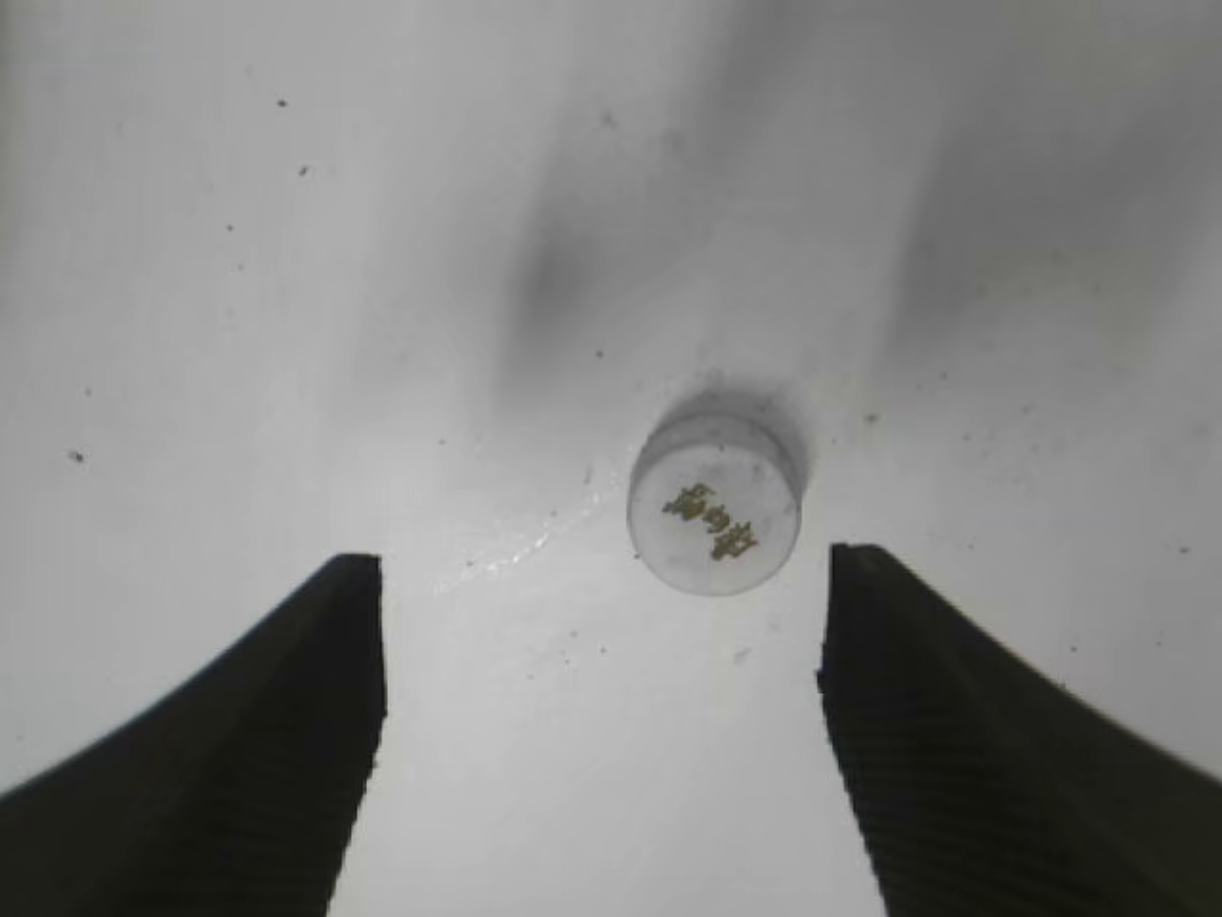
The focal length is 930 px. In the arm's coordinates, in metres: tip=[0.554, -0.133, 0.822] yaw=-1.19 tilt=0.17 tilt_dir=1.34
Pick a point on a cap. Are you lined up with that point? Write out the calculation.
Cap: at (715, 507)
Spot straight below the gripper: (631, 511)
Error right in the image ≈ 0.014 m
Error up in the image ≈ 0.002 m
Image right, in the arm's axes = (cos(yaw), sin(yaw)) = (cos(-1.19), sin(-1.19)) = (0.372, -0.928)
Image up, in the arm's axes = (-sin(yaw), cos(yaw)) = (0.928, 0.372)
Move = error right × image right + error up × image up = 0.014 × (0.372, -0.928) + 0.002 × (0.928, 0.372) = (0.007, -0.012) m
Target = tip + move = (0.554, -0.133) + (0.007, -0.012) = (0.561, -0.145) m
Length of the move = √(0.007² + (-0.012)²) = 0.014 m
Lined up (within 0.02 m)? 0.014 < 0.02, so yes
